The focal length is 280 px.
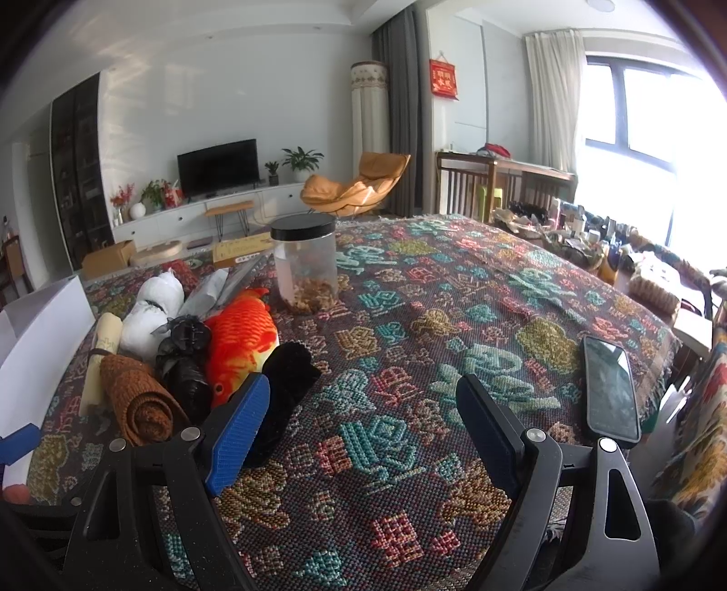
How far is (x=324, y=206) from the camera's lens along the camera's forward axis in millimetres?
1994

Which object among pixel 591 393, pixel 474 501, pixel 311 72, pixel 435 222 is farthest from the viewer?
pixel 311 72

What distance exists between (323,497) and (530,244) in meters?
0.715

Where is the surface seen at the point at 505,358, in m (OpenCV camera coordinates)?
(0.165, 0.064, 0.283)

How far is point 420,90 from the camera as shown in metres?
2.094

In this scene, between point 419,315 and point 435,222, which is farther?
point 435,222

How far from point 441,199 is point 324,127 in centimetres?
151.7

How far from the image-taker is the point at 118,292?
47.0cm

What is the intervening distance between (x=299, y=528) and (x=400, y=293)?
338 mm

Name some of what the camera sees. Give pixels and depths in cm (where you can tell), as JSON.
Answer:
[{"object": "brown roll", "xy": [136, 400], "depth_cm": 14.5}, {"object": "phone", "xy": [609, 391]}, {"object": "black lid", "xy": [304, 227], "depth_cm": 32.6}, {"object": "fish", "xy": [241, 346], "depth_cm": 25.9}, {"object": "black plush", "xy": [286, 387], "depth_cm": 22.5}]

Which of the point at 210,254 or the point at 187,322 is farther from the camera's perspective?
the point at 210,254

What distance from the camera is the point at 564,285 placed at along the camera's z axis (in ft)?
1.417

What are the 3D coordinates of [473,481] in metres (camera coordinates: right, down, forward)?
(0.087, 0.137, 0.169)

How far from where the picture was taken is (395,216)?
9.215 ft

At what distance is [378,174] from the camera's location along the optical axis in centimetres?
230.6

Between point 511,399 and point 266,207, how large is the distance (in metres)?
2.913

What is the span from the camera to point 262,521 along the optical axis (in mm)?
144

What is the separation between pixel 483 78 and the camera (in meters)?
2.105
